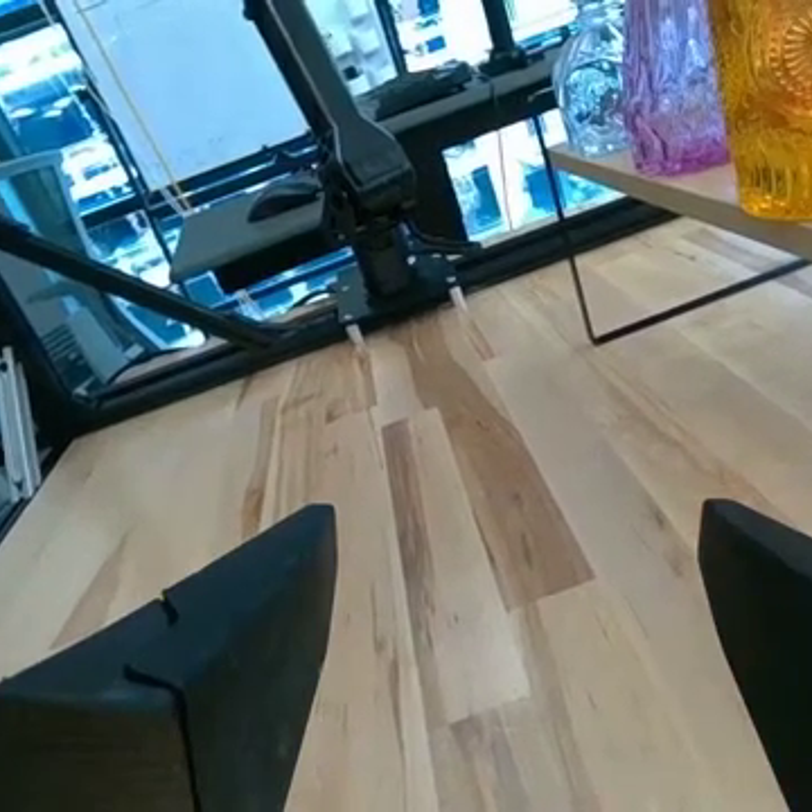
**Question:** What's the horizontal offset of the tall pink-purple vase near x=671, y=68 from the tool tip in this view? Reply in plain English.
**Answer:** 3.3 in right or so.

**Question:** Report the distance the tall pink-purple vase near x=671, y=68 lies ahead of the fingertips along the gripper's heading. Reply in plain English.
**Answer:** Estimated 9.9 in.

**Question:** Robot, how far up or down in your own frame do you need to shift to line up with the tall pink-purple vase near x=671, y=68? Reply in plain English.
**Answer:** 3.3 in up in the tool frame.

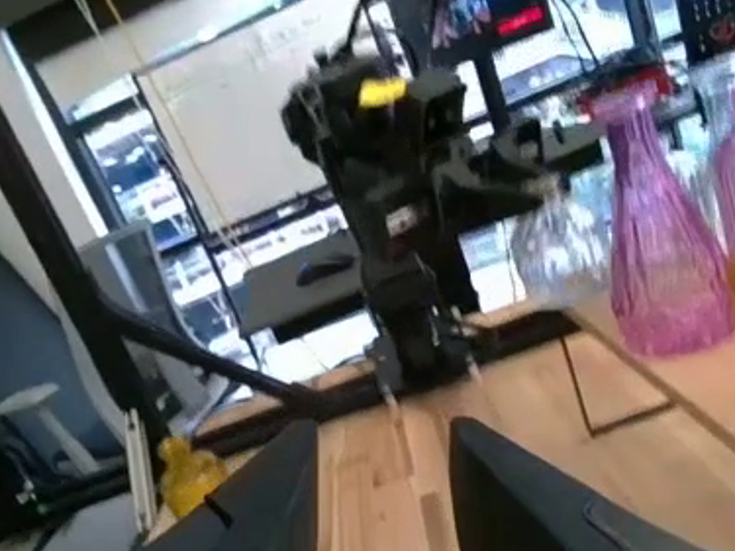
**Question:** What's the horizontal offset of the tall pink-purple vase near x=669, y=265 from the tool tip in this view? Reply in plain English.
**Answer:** 7.1 in right or so.

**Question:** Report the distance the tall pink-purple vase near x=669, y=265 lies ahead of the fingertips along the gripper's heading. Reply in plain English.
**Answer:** Estimated 9.9 in.

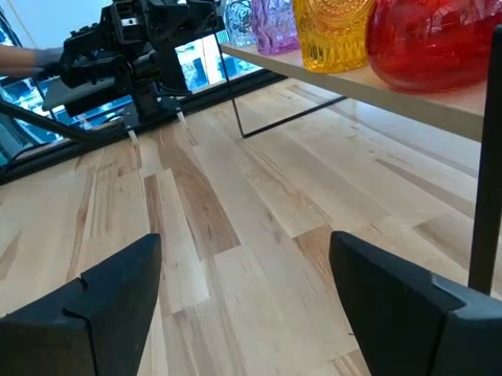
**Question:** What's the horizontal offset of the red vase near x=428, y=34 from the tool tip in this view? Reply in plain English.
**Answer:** 3.2 in right or so.

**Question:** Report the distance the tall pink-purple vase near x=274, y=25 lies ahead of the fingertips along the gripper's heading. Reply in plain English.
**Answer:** Estimated 9.9 in.

